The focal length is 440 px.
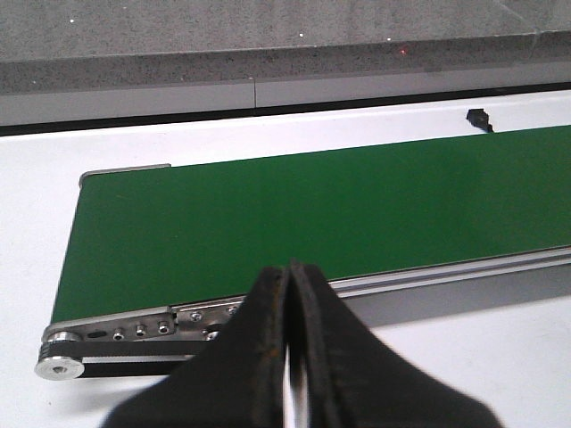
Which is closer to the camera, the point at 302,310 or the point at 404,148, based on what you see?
the point at 302,310

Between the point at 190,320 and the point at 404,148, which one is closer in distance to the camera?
the point at 190,320

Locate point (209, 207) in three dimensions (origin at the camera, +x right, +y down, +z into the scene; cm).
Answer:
(-6.4, 1.1, 36.5)

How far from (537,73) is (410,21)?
21.0 centimetres

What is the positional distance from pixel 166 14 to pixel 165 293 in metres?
0.439

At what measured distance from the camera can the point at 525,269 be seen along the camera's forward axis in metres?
0.344

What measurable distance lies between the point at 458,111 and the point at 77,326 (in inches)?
20.96

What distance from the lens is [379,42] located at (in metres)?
0.545

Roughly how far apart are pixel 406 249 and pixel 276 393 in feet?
0.924

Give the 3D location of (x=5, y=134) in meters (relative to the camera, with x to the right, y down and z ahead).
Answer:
(-0.350, -0.075, 0.551)

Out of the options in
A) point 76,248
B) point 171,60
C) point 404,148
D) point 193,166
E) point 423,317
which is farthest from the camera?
point 171,60

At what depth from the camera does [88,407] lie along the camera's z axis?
31.2 cm

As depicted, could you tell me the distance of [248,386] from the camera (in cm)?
6.3

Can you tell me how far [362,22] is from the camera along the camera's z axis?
58.7 cm

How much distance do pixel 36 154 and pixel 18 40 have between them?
140 millimetres

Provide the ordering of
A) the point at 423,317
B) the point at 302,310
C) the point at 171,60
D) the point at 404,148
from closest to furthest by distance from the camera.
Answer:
the point at 302,310
the point at 423,317
the point at 404,148
the point at 171,60

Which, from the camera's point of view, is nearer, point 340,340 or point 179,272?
point 340,340

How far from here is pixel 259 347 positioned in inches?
2.99

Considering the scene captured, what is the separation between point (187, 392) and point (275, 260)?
10.45 inches

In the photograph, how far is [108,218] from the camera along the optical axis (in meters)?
0.354

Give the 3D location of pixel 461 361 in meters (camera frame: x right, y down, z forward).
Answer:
(0.135, 0.129, 0.340)

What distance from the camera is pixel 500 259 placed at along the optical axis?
13.09 inches

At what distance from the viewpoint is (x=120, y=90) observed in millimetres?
543
